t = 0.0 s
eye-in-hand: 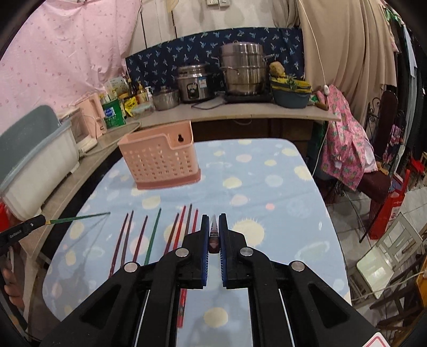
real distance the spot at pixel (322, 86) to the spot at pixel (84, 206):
150.0 cm
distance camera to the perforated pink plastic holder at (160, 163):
38.3 cm
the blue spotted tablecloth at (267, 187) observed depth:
37.3 cm
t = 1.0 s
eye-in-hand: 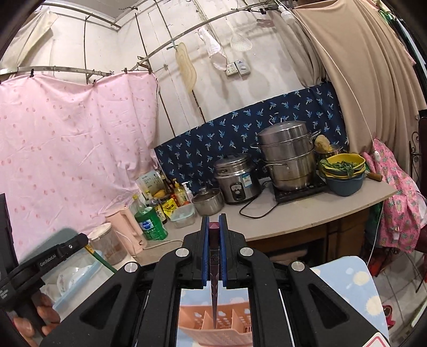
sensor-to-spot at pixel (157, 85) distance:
118.7 cm
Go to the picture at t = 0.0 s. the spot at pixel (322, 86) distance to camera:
87.3 cm
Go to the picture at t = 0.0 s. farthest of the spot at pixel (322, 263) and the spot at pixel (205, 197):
the spot at pixel (205, 197)
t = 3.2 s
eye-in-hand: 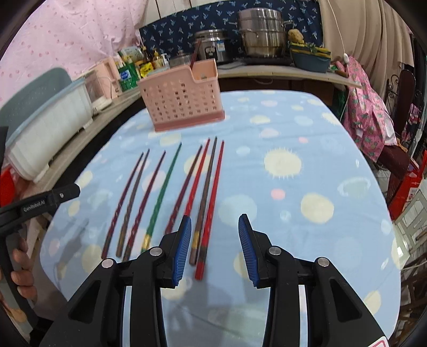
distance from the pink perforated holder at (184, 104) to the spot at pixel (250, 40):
71.7 cm
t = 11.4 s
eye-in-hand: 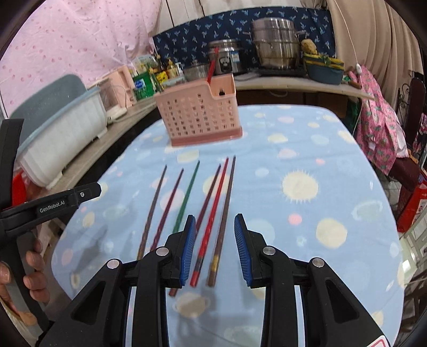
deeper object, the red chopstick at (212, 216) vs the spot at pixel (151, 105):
the spot at pixel (151, 105)
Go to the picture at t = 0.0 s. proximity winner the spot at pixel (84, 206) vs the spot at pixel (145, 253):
the spot at pixel (145, 253)
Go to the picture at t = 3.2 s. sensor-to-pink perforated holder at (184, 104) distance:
34.7 cm
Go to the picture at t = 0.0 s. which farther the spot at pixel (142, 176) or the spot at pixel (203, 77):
the spot at pixel (203, 77)
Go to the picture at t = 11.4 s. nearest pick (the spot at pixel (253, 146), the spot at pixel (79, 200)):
the spot at pixel (79, 200)
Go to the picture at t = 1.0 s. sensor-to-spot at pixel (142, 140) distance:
111.2 cm
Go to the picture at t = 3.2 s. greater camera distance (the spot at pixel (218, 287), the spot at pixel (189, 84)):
the spot at pixel (189, 84)
